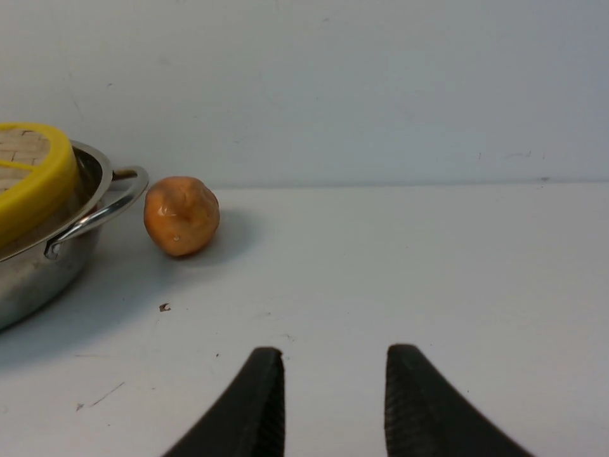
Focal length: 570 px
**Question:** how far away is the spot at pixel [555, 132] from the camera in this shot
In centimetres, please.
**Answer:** 54.0 cm.

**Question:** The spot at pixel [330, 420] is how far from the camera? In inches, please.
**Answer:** 12.7 in.

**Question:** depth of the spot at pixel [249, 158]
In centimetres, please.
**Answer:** 59.4 cm.

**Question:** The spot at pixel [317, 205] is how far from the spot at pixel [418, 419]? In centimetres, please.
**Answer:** 47.7 cm.

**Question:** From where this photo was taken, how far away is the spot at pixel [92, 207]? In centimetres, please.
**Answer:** 41.9 cm.

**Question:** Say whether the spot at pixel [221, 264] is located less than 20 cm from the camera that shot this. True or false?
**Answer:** False.

